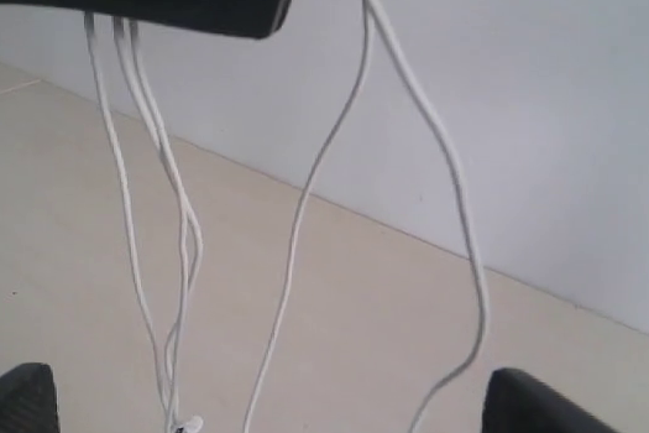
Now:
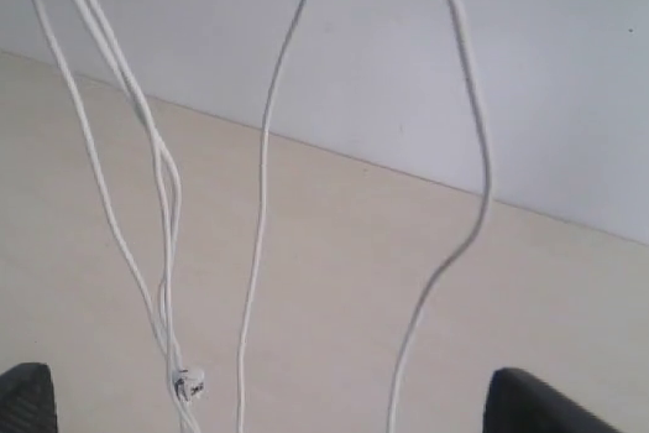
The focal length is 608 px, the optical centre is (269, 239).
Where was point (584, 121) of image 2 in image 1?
[602, 211]
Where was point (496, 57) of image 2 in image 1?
[522, 141]
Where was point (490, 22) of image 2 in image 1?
[519, 108]
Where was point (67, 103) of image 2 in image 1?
[102, 139]
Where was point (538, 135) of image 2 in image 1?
[557, 219]
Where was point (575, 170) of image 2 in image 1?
[590, 256]
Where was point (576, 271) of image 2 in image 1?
[586, 355]
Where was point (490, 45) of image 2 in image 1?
[517, 129]
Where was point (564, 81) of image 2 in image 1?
[586, 170]
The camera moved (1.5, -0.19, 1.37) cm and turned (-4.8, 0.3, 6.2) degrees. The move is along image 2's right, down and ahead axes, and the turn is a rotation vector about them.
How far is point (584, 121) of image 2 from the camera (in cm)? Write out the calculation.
In image 1: (602, 211)
Lens distortion: small
Corrected for the turn = (602, 211) rotated by (4.8, -0.3, -6.2) degrees = (593, 124)
Shift in x = 593 - 584 = 9 px, too small to triangulate
Estimated depth ≈ 45.8 cm
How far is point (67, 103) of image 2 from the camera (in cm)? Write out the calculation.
In image 1: (102, 139)
Lens distortion: small
Corrected for the turn = (102, 139) rotated by (4.8, -0.3, -6.2) degrees = (83, 105)
Shift in x = 83 - 67 = 16 px
Pixels from centre = 83 - 269 = -186 px
Depth = (focal length * move right - pixels from centre * move ahead) / shift = (608 * 1.5 - (-186) * 1.37) / 16 = (912 - (-254.82)) / 16 = 1166.82 / 16 = 72.9 cm
